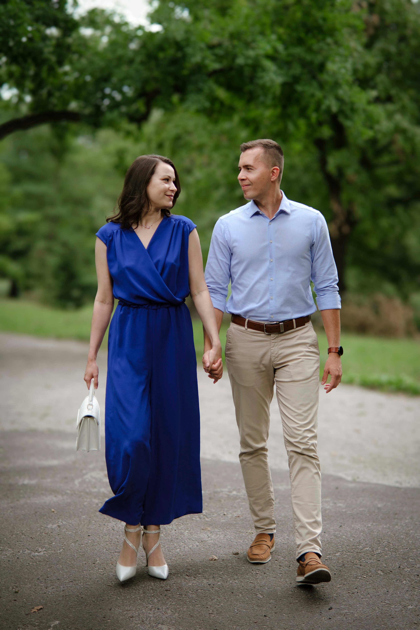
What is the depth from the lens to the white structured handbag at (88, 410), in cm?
361.0
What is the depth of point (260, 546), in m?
3.83
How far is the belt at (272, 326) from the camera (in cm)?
363.4
